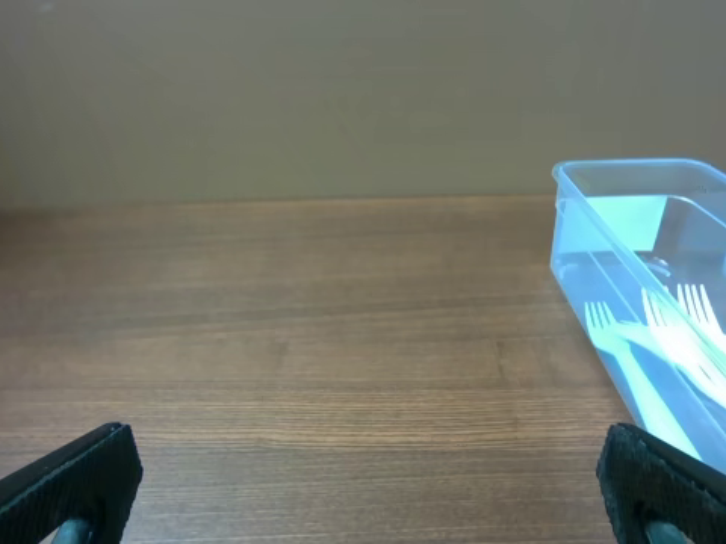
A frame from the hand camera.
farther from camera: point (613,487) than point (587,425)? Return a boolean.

false

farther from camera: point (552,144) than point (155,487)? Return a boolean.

true

